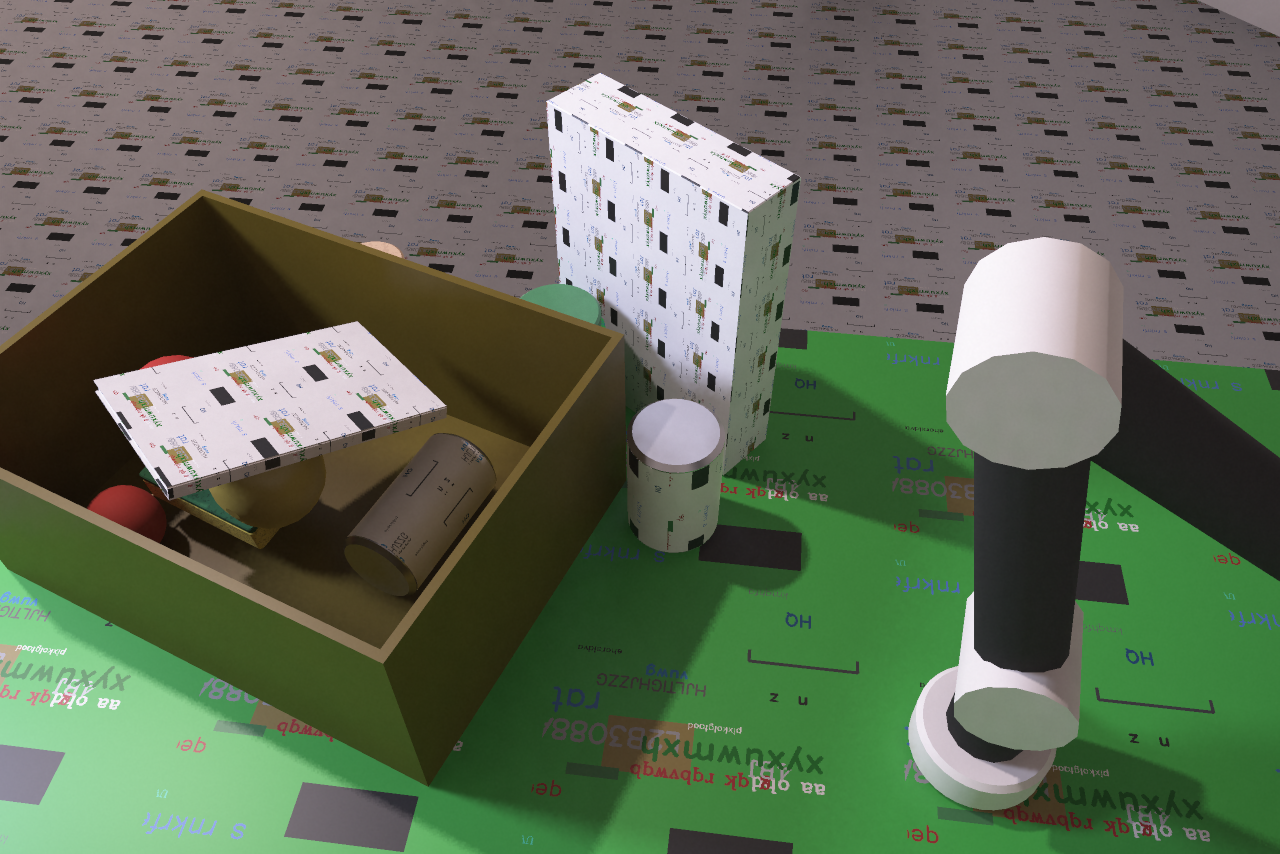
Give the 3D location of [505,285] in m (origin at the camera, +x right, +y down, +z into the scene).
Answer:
(-0.309, -0.325, 2.425)

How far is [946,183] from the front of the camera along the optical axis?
2685 millimetres

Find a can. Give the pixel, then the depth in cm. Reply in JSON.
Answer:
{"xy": [420, 514], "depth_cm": 79.5}

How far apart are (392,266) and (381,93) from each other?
2.345 meters

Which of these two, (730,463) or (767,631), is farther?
(730,463)

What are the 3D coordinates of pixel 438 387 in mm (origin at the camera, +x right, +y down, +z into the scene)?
(-176, -34, 922)

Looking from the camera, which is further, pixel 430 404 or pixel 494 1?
pixel 494 1

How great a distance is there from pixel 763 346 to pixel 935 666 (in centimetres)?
27.3

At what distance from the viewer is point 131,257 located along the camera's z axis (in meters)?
0.839

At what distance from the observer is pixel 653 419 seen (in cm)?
79.8

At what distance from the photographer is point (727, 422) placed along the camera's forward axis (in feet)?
2.796

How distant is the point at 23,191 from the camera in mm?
2664

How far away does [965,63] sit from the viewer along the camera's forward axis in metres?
3.074

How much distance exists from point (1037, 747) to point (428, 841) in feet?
1.292

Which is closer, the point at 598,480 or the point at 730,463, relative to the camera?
the point at 598,480

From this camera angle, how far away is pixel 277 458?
702 mm

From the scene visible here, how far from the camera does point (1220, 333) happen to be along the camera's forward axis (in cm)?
231.8

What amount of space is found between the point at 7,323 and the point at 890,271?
1993 mm
